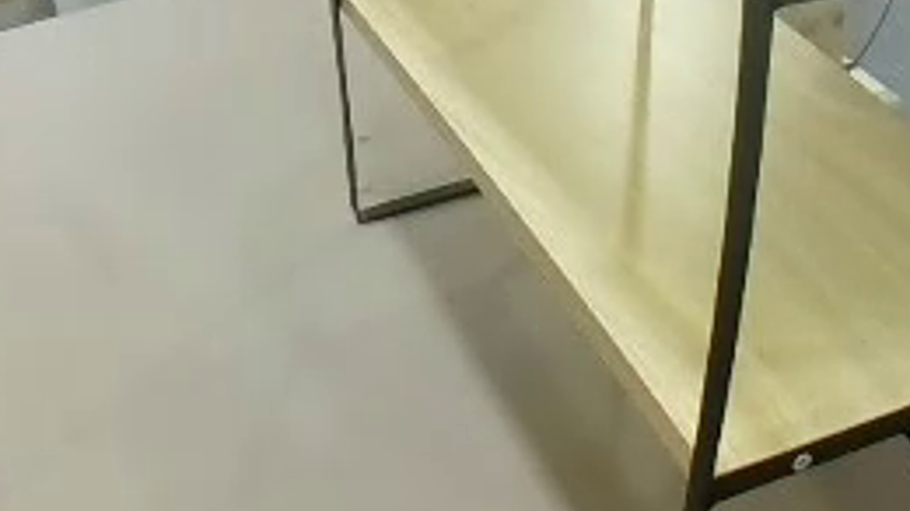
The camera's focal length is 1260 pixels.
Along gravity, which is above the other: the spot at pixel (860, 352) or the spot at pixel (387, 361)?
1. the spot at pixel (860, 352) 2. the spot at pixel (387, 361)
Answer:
1
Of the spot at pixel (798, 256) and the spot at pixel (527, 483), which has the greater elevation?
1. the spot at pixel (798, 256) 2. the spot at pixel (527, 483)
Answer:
1
